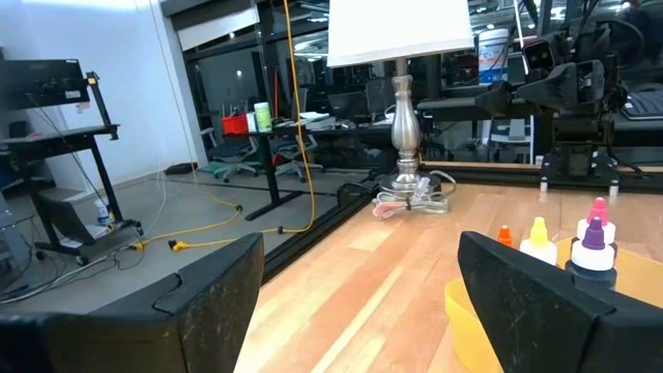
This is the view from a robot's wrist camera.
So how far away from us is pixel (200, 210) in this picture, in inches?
About 110.5 inches.
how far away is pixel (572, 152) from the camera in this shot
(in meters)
About 0.622 meters.
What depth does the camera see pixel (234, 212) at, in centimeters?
About 267.8 centimeters.
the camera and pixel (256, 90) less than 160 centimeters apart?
No.
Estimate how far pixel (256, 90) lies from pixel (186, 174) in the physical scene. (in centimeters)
About 135.2 centimeters.
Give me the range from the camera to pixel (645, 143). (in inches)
About 28.2 inches.
